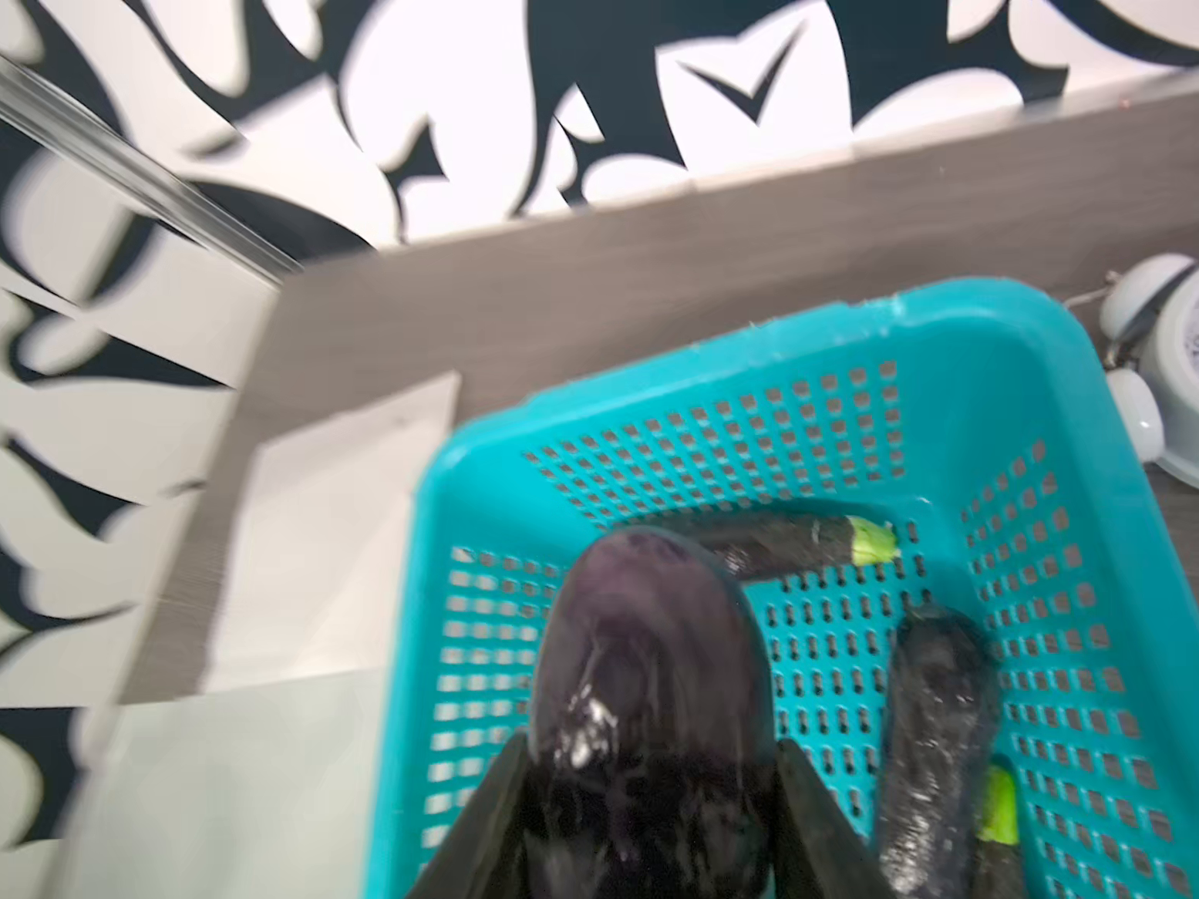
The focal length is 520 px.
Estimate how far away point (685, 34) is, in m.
0.32
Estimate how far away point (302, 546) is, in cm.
42.9
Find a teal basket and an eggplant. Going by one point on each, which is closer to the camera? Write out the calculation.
Teal basket: pixel (927, 409), depth ≈ 20.3 cm
Eggplant: pixel (650, 798), depth ≈ 6.9 cm
Comparison: 6.9 < 20.3
Closer: eggplant
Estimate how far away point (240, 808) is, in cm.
36.7
